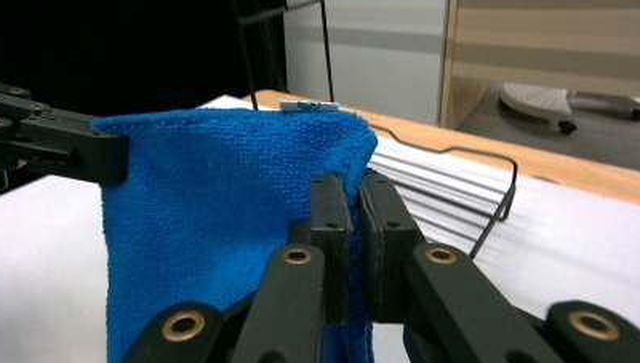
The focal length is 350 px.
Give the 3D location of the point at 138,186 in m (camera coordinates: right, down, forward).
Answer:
(-0.082, 0.002, 0.156)

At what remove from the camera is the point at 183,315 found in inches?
2.23

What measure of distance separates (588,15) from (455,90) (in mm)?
514

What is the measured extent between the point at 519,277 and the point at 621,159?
1504 millimetres

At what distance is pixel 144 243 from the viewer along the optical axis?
155 millimetres

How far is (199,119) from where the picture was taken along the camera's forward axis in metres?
0.129

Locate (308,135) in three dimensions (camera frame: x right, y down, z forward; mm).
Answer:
(-3, -13, 97)

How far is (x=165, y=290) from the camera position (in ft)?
0.492

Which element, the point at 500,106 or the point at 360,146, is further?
the point at 500,106

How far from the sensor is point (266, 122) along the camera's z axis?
0.354ft

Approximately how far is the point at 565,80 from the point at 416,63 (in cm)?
52.9

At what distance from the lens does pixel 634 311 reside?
9.59 inches

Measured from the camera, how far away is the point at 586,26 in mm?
1091

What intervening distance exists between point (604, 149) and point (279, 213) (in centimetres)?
177.0

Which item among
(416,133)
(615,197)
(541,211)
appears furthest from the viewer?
(416,133)

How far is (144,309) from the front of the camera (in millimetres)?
147

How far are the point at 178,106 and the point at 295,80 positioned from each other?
65.6 cm

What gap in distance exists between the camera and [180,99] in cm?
154.1

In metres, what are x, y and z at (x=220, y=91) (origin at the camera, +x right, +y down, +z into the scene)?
(-0.489, -0.438, 1.684)

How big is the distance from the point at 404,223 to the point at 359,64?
1640 millimetres

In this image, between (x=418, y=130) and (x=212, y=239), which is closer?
(x=212, y=239)

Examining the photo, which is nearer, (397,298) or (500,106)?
(397,298)

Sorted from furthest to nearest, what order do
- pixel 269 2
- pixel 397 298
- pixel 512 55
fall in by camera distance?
pixel 269 2
pixel 512 55
pixel 397 298
